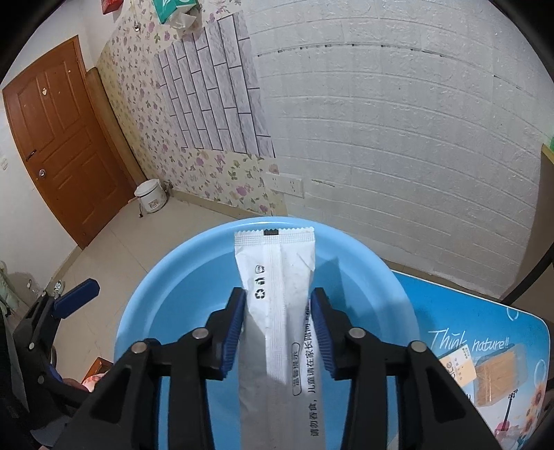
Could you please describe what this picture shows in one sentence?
A black gripper holds a tall white packet above a round light blue surface, in a room with a pale brick-patterned wall, a brown door and a white bucket in the background.

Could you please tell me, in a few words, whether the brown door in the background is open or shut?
It looks shut.

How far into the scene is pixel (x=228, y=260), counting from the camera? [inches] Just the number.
9.2

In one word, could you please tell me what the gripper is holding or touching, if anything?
Packet

